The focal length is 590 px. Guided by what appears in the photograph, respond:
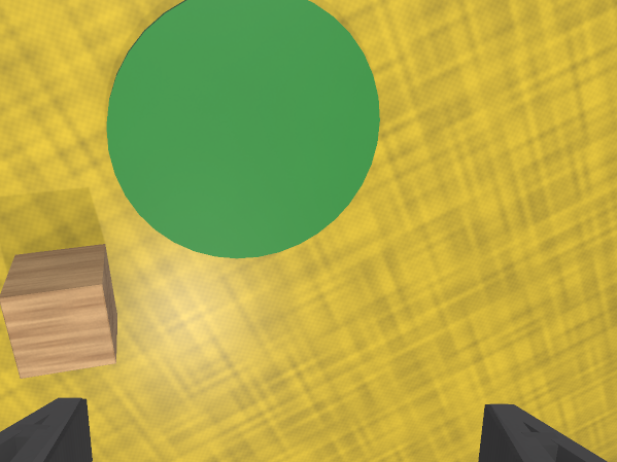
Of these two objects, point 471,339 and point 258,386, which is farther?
point 471,339

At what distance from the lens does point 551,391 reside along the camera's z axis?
0.968ft

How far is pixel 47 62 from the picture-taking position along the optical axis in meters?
0.17

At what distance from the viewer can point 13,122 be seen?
0.584 ft

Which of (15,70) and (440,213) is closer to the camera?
(15,70)

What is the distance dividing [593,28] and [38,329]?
21.6 cm

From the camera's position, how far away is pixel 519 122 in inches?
8.96

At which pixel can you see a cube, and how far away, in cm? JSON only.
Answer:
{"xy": [60, 311], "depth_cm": 17.6}

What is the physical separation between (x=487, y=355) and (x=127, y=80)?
0.641 feet

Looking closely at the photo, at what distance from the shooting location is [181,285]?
21.7cm

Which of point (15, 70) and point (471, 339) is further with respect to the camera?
point (471, 339)

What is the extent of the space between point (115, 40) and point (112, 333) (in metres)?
0.09

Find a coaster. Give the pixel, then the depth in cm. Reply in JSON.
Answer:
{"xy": [242, 121], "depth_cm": 19.4}

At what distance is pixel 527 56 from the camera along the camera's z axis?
217 millimetres

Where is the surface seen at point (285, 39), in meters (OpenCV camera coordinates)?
(-0.007, -0.061, 0.187)

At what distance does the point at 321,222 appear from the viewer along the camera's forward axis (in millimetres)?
217

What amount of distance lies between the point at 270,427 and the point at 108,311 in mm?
104

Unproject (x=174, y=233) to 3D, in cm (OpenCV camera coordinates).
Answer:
(-4.7, 0.1, 20.3)

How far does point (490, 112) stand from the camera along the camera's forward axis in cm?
22.2
